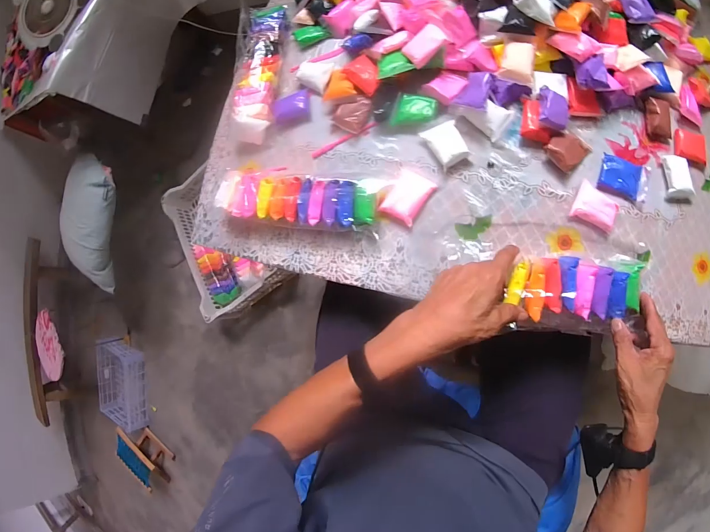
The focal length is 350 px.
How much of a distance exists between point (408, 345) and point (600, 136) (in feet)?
1.232

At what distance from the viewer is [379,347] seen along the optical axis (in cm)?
33.8

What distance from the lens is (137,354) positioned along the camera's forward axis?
141.9 centimetres

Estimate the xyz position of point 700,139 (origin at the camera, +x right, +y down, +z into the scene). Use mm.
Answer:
(496, -184, 303)

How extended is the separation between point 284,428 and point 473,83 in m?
0.468

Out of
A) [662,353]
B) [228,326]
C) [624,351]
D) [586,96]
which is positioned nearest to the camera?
[662,353]

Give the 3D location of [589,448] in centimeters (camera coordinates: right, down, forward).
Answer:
(26.8, 23.0, 31.5)

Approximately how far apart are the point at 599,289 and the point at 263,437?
1.344 ft

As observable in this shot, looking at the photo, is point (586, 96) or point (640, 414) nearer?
point (640, 414)

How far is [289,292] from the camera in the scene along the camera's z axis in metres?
1.176

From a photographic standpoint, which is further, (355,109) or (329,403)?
(355,109)

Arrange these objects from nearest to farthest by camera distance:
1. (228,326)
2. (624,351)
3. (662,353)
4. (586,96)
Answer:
(662,353)
(624,351)
(586,96)
(228,326)

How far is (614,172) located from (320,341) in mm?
531

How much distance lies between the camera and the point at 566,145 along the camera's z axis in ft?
1.232

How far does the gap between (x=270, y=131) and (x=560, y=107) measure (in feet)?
1.414

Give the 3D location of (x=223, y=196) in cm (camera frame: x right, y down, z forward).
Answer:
(-20.2, -10.0, 50.3)

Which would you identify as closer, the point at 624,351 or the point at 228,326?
the point at 624,351

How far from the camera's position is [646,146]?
348mm

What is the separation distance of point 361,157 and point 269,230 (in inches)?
6.92

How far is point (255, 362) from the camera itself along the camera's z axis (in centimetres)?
122.9

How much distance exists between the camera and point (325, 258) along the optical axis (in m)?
0.497

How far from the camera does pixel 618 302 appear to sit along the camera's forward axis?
1.098 ft

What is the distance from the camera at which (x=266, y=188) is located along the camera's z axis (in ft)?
1.589
